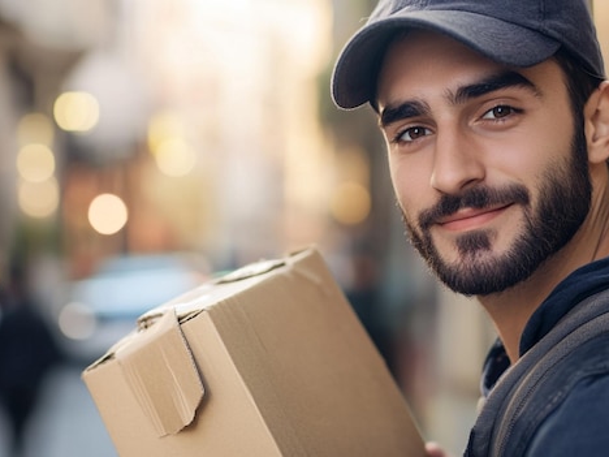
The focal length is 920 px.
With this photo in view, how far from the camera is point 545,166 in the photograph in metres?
1.64

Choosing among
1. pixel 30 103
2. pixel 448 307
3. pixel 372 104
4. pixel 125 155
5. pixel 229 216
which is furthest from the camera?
pixel 229 216

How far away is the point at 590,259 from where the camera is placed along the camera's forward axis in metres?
1.76

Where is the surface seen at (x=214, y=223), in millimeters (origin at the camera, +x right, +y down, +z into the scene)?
(-4214, -242, 43164)

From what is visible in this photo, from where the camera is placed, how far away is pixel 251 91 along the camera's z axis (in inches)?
2086

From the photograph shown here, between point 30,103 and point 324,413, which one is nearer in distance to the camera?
point 324,413

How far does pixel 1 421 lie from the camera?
7943mm

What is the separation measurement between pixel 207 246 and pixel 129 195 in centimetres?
720

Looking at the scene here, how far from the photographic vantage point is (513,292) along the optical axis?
1.74 m

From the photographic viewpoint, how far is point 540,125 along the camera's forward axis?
1.65m

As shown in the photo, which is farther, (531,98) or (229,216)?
(229,216)

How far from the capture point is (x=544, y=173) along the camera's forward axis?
1634mm

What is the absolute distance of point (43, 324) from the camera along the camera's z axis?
7.77 meters

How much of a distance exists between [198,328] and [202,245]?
41849 millimetres

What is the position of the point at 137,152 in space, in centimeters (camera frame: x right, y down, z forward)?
(-660, -298, 3661)

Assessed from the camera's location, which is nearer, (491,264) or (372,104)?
(491,264)

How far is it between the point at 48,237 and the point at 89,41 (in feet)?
18.4

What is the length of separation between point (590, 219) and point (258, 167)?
5516 cm

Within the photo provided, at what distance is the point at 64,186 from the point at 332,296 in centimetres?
2637

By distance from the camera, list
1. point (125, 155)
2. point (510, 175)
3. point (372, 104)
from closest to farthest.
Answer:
1. point (510, 175)
2. point (372, 104)
3. point (125, 155)

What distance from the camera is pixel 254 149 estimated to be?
2247 inches

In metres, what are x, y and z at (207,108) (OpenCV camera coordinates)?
(-5.12, -6.32, 48.90)

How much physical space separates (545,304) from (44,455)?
758 centimetres
